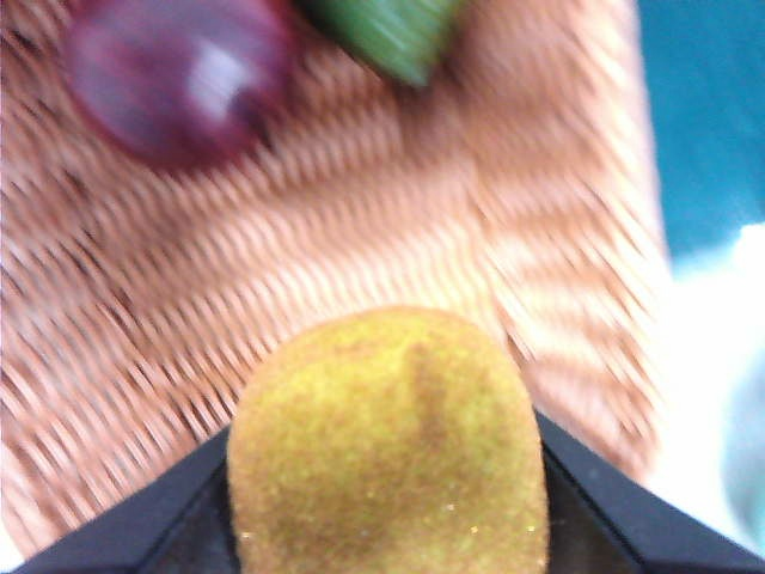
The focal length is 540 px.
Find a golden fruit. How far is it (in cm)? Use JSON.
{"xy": [390, 443], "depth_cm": 8.2}
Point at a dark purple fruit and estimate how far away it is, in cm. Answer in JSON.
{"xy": [178, 77], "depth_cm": 12.4}
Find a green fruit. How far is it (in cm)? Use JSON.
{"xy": [383, 36], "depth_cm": 14.2}
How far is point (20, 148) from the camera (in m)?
0.166
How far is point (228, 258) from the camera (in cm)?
19.5
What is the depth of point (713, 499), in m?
0.249
